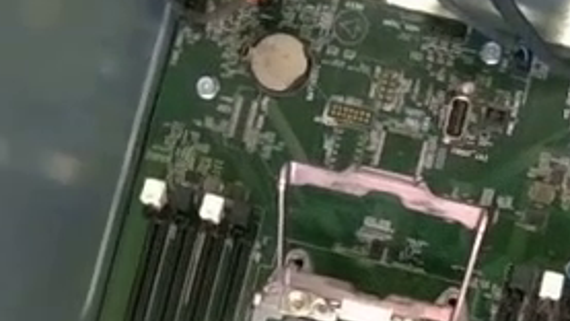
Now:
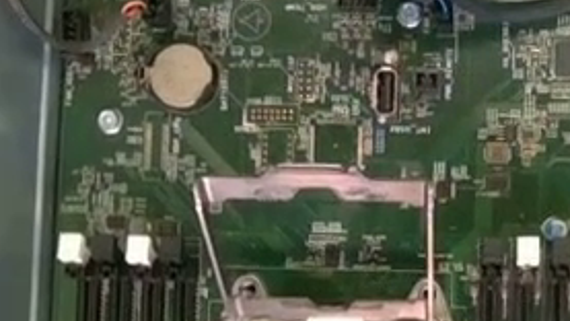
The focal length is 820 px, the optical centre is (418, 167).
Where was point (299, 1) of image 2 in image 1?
[396, 18]
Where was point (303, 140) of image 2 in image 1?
[373, 143]
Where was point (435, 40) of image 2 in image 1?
[508, 80]
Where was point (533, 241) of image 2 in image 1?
[558, 278]
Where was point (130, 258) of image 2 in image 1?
[203, 213]
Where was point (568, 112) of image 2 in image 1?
out of view
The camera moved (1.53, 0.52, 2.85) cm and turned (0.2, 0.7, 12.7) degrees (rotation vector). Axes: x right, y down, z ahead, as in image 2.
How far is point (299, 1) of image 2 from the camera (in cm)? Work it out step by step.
Match in image 1: (396, 18)
Lens distortion: small
Corrected for the turn = (396, 18) rotated by (-0.2, -0.7, -12.7) degrees = (354, 30)
Shift in x = 354 − 299 = 55 px
Pixels from centre = 354 − 418 = -64 px
Depth = (focal length × move right − pixels from centre × move ahead) / shift = (820 × 1.53 − (-64) × 2.85) / 55 = (1254.6 − (-182.4)) / 55 = 1437 / 55 = 26.1 cm
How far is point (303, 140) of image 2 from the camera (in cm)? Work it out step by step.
Match in image 1: (373, 143)
Lens distortion: small
Corrected for the turn = (373, 143) rotated by (-0.2, -0.7, -12.7) degrees = (359, 157)
Shift in x = 359 − 303 = 56 px
Pixels from centre = 359 − 418 = -59 px
Depth = (focal length × move right − pixels from centre × move ahead) / shift = (820 × 1.53 − (-59) × 2.85) / 56 = (1254.6 − (-168.15)) / 56 = 1422.75 / 56 = 25.4 cm
